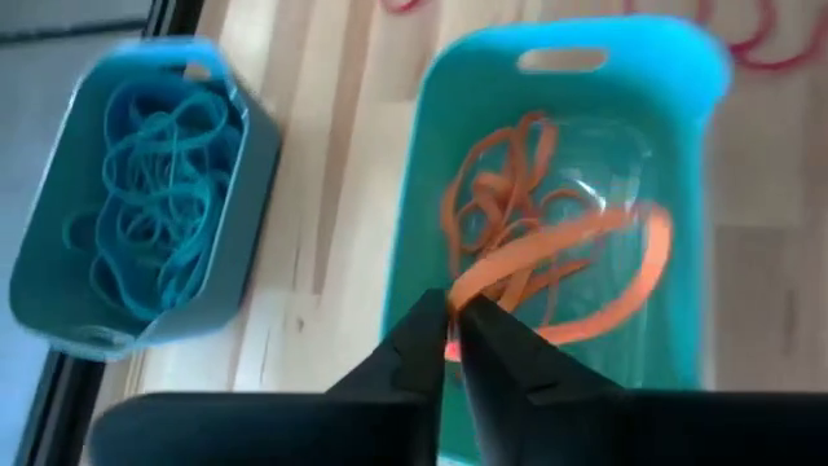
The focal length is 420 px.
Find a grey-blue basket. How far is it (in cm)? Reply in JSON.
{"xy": [252, 143], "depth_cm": 21.6}
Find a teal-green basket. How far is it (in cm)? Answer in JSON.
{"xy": [422, 194], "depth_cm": 16.6}
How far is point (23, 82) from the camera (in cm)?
184.5
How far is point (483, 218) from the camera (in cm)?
19.3
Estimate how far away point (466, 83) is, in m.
0.177
